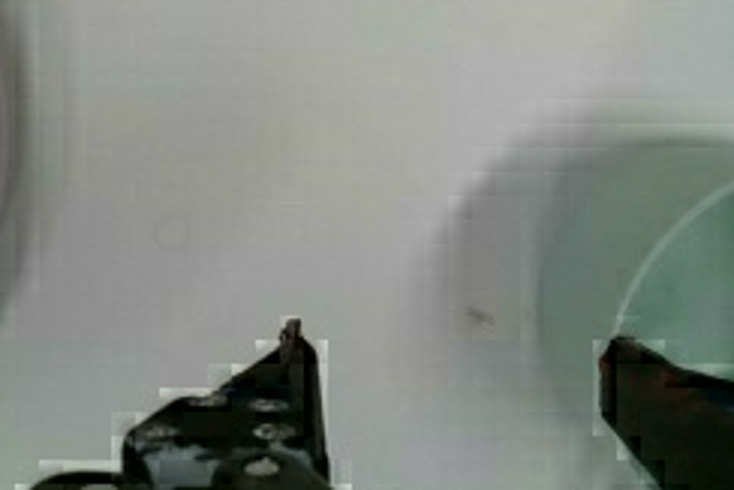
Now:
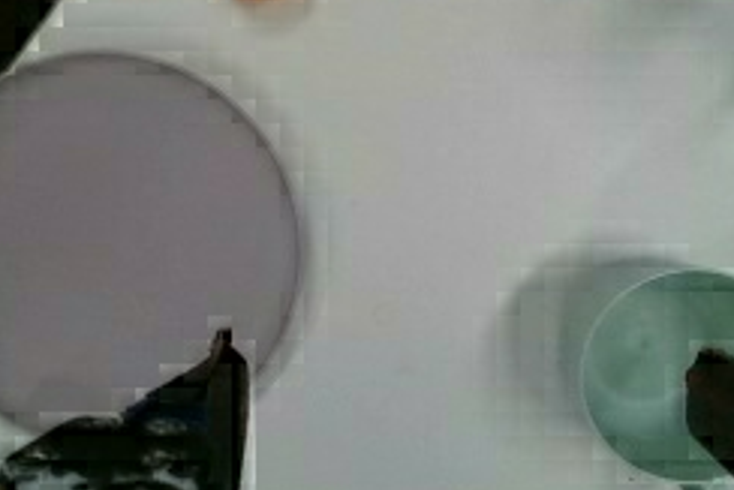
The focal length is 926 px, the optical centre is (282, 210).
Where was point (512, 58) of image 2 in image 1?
out of view
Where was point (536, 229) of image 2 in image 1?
out of view
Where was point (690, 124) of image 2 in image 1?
out of view
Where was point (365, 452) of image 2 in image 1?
out of view
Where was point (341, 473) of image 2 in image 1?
out of view
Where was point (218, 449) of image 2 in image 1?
on the gripper
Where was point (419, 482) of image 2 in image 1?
out of view
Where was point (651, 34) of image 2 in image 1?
out of view
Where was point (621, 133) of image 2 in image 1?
out of view
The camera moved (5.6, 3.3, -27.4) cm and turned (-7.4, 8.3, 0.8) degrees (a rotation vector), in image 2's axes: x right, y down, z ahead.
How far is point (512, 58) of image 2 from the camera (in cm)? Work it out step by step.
Match in image 1: out of view, so can't triangulate
Depth by eye ≈ 53.7 cm
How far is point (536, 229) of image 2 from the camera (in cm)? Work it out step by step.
Match in image 1: out of view, so can't triangulate
Depth by eye ≈ 54.0 cm
